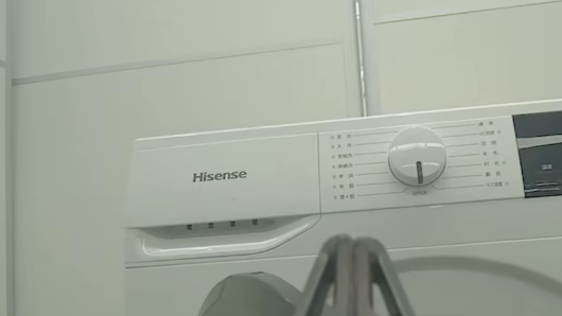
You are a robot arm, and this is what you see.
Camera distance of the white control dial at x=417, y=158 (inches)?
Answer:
Depth: 15.0 in.
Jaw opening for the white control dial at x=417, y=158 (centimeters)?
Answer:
Just about 4.3 cm.
